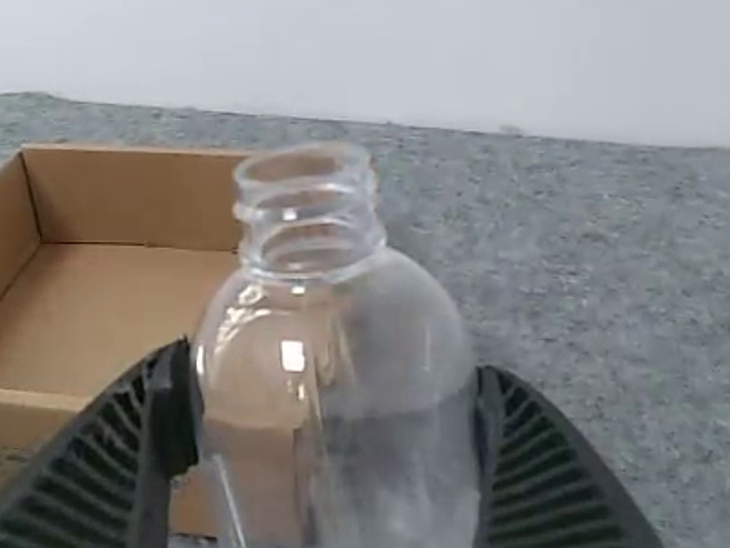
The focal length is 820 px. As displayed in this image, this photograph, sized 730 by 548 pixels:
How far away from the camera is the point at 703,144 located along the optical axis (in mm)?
430

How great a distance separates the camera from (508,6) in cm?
40.6

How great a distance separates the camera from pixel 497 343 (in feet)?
0.998

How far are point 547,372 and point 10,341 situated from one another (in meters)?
0.204

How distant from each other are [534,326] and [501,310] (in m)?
0.014

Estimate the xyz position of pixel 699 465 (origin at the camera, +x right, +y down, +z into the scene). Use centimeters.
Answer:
(10.2, 5.8, 26.1)

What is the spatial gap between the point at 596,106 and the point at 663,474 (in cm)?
22.8

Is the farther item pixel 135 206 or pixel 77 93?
pixel 77 93

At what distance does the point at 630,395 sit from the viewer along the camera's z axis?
0.926 ft

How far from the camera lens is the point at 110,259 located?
1.173ft

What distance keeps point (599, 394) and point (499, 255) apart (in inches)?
3.11

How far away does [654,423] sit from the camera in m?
0.274

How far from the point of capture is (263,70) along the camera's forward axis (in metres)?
0.459

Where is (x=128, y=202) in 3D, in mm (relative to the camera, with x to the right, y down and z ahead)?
(-103, -31, 353)

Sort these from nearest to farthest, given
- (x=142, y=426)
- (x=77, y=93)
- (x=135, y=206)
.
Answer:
(x=142, y=426)
(x=135, y=206)
(x=77, y=93)

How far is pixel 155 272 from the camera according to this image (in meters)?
0.349

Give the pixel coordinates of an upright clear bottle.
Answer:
(328,392)

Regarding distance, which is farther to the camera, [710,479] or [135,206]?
[135,206]
